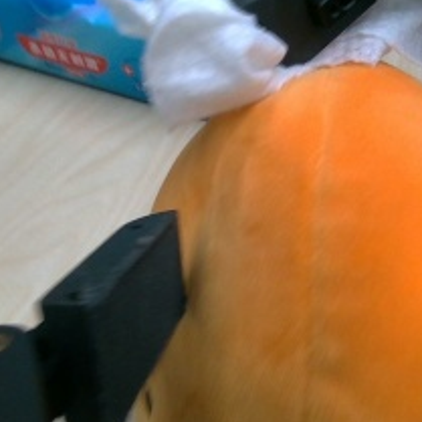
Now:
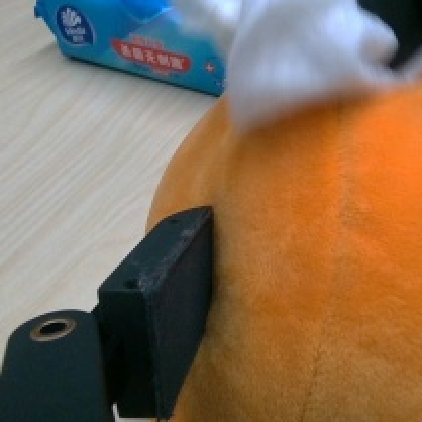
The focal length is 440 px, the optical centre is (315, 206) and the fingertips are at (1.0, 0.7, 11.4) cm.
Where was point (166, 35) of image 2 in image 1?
[80, 34]
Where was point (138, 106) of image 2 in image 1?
[50, 107]
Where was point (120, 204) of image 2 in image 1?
[19, 218]
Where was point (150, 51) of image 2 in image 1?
[62, 50]
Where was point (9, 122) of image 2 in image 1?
out of view
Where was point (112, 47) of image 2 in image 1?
[19, 43]
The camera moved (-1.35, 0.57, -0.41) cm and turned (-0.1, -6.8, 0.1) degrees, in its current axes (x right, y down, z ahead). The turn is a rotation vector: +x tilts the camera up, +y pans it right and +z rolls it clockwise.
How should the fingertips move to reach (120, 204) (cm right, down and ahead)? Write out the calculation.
Match in image 1: (19, 218)
Lens distortion: small
With the camera's turn undone = (19, 218) rotated by (0.1, 6.8, -0.1) degrees = (90, 217)
Shift in x = 90 - 120 = -30 px
Pixels from centre = 90 - 315 = -225 px
Depth = (focal length * move right - pixels from centre * move ahead) / shift = (440 * (-1.35) - (-225) * (-0.41)) / (-30) = (-594 - 92.25) / (-30) = -686.25 / (-30) = 22.9 cm
Right of the camera = (x - centre x) * depth / focal length = (120 - 315) * 22.9 / 440 = -10.1 cm
Down from the camera = (y - centre y) * depth / focal length = (204 - 206) * 22.9 / 440 = -0.1 cm
Offset = (right, down, depth) - fingertips = (-10.1, -0.1, 22.9) - (1.0, 0.7, 11.4) = (-11.1, -0.8, 11.5) cm
If I closed now, would that point be between the fingertips? no
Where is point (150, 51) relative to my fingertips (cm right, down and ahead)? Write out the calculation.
Match in image 1: (62, 50)
Lens distortion: small
With the camera's turn undone = (62, 50) rotated by (0.1, 6.8, -0.1) degrees = (127, 59)
Shift in x = 127 - 150 = -23 px
Pixels from centre = 127 - 315 = -188 px
Depth = (focal length * move right - pixels from centre * move ahead) / shift = (440 * (-1.35) - (-188) * (-0.41)) / (-23) = (-594 - 77.08) / (-23) = -671.08 / (-23) = 29.2 cm
Right of the camera = (x - centre x) * depth / focal length = (150 - 315) * 29.2 / 440 = -10.9 cm
Down from the camera = (y - centre y) * depth / focal length = (51 - 206) * 29.2 / 440 = -10.3 cm
Offset = (right, down, depth) - fingertips = (-10.9, -10.3, 29.2) - (1.0, 0.7, 11.4) = (-11.9, -11.0, 17.8) cm
If I closed now, would that point be between the fingertips? no
